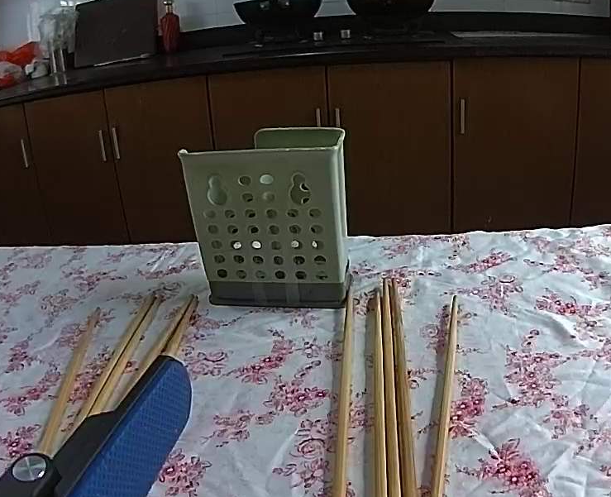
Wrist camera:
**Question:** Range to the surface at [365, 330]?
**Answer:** About 16.1in

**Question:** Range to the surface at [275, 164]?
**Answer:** About 15.5in

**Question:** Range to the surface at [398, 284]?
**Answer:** About 18.5in

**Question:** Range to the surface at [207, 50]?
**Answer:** About 73.8in

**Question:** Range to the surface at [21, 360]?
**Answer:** About 15.7in

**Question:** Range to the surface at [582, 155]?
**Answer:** About 57.8in

